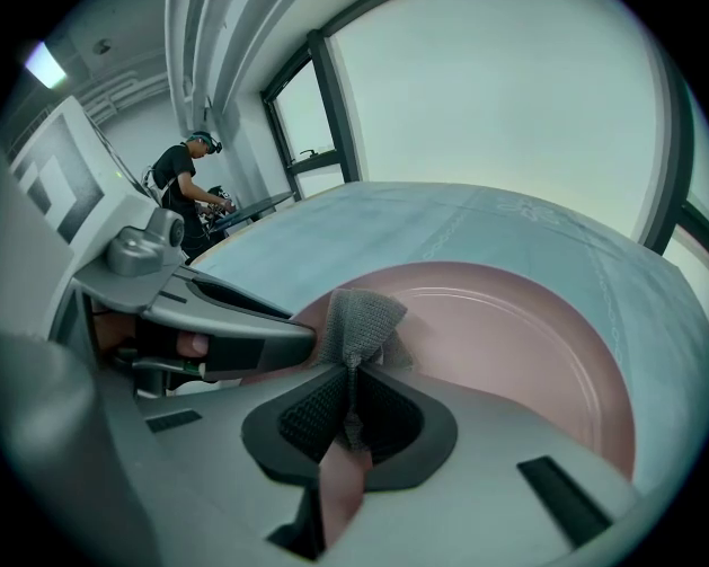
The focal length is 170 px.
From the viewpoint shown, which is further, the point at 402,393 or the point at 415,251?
the point at 415,251

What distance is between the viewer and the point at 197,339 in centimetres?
6.1

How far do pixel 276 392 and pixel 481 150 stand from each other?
96.6 centimetres

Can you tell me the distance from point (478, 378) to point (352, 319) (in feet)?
0.34

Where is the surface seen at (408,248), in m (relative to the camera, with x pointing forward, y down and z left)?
(0.231, -0.049, -0.076)

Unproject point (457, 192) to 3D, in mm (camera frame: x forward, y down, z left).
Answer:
(390, -248, -280)

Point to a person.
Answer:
(185, 180)

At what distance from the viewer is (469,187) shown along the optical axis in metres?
0.41

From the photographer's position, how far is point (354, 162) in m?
1.03

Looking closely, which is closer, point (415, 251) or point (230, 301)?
point (230, 301)

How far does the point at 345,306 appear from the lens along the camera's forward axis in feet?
0.38

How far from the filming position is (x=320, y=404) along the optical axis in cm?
7.6

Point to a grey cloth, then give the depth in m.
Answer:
[356,319], 0.109 m

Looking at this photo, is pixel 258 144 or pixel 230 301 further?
pixel 258 144

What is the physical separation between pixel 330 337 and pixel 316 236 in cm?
25.8

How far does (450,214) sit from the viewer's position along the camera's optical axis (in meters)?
0.29

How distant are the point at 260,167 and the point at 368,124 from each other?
4.020 feet

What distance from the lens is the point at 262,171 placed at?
143.7cm

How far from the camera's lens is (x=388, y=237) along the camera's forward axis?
266mm
